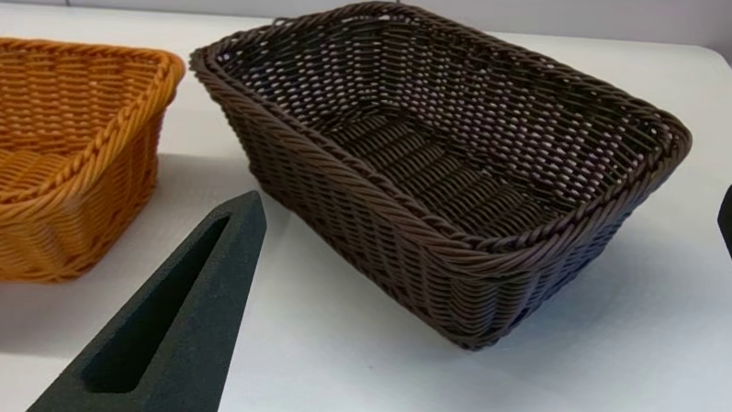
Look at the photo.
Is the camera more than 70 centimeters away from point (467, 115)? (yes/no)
no
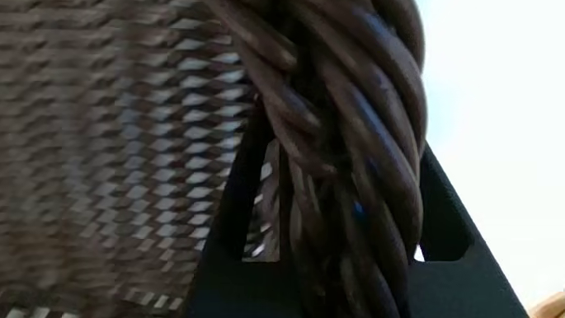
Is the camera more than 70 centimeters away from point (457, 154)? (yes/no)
no
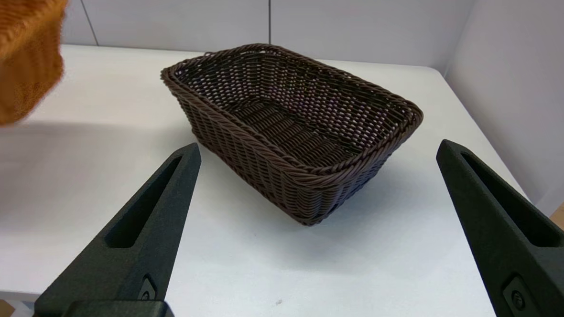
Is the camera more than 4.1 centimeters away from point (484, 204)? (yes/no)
yes
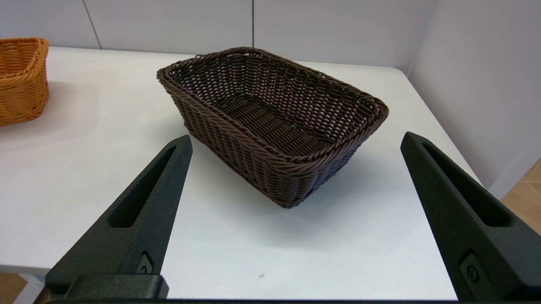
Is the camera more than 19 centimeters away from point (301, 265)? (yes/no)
yes
